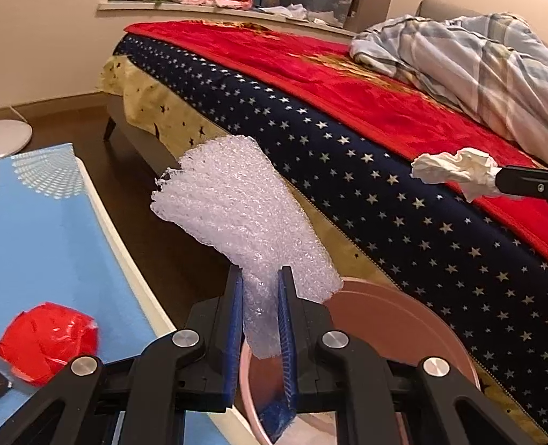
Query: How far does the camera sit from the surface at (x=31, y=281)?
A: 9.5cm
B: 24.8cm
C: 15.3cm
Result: B: 24.8cm
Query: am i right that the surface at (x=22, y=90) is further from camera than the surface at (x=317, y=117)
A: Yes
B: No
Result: A: Yes
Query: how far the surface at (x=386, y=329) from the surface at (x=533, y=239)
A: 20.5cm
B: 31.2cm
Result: A: 20.5cm
